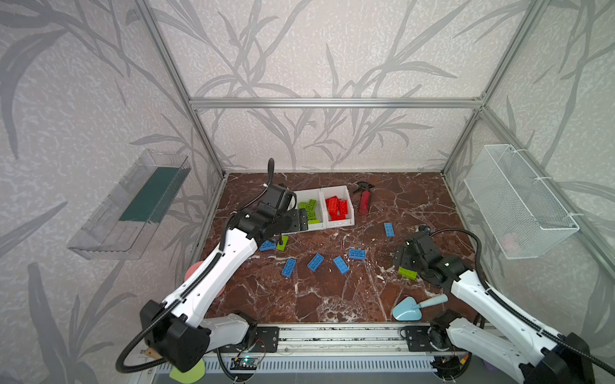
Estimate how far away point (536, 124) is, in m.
0.756
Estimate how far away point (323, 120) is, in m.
1.047
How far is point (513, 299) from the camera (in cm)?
84.4
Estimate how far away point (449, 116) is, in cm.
103.7
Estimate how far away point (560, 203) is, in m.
0.641
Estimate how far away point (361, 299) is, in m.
0.832
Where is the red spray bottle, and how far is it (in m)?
(364, 208), 1.044 m
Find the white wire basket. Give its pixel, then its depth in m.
(530, 221), 0.625 m
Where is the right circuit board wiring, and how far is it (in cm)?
(448, 367), 73.3 cm
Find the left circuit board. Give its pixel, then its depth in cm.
(235, 363), 71.1 cm
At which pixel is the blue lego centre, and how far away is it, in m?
(315, 263), 0.896 m
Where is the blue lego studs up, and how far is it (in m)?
(342, 266), 0.893 m
